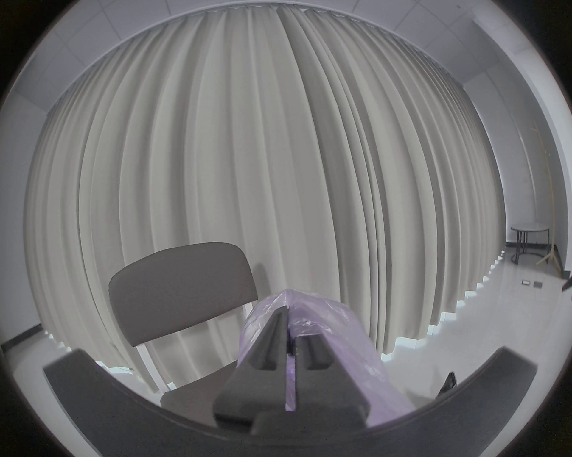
Could you estimate how far the spot at (276,217) is from the camera? In inches, please. -> Somewhere near 20.5 inches.
what is distance of the spot at (353,192) to the camera
In inches, please. -> I'd say 21.7 inches.
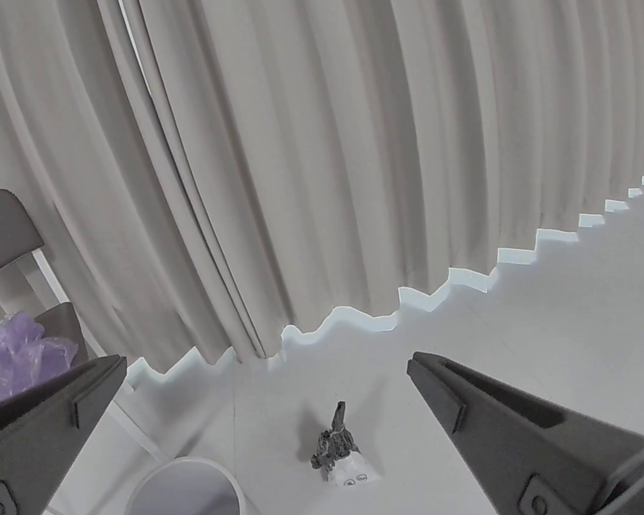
Could you estimate how far the spot at (436,54) is from the camera? In inches, please. -> Somewhere near 27.8 inches.
what is distance of the spot at (179,274) to the camera
In inches, please. -> I'd say 32.4 inches.
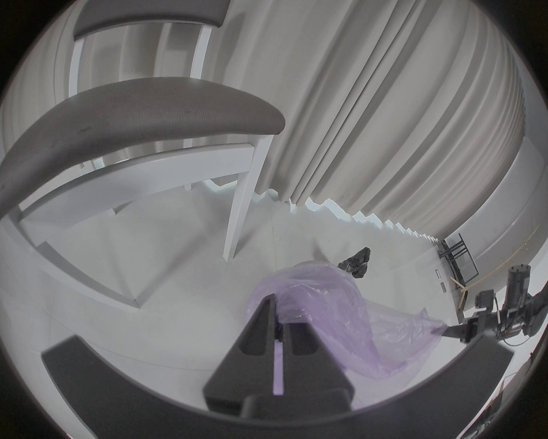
Could you estimate how far the spot at (324,225) is from the camera? In inches, please. -> Somewhere near 30.7 inches.
what is distance of the spot at (230,119) to the camera
In inches, please. -> I'd say 4.7 inches.
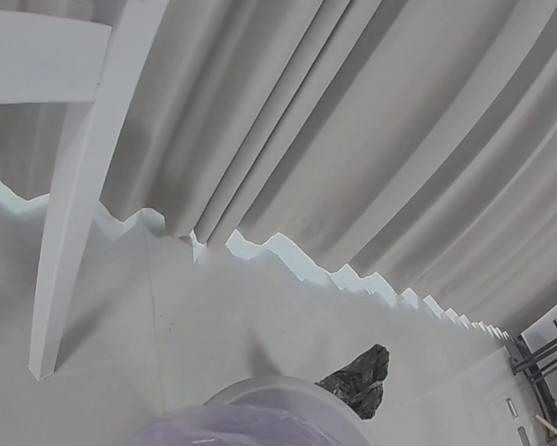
Could you estimate how far the spot at (316,188) is from the camera? In inches, please. -> Somewhere near 31.8 inches.
what is distance of the spot at (19,211) to the camera
In inches, please. -> I'd say 18.2 inches.
